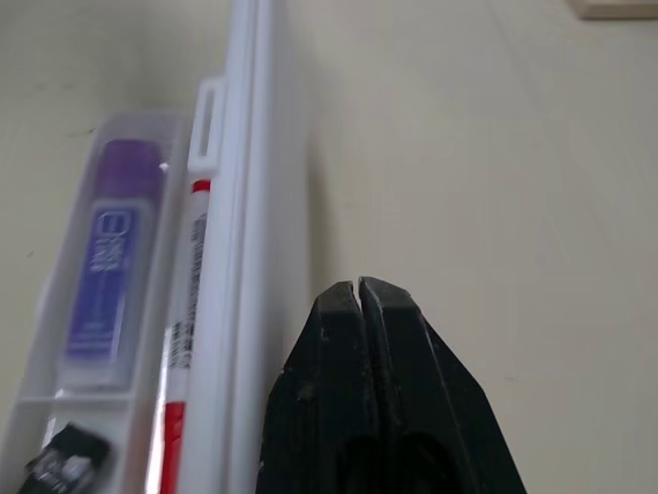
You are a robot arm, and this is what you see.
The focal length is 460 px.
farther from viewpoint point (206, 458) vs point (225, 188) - point (225, 188)
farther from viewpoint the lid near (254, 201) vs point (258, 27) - point (258, 27)
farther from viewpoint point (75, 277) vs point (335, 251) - point (335, 251)
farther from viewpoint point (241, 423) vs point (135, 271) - point (135, 271)
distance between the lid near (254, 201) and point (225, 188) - 7mm
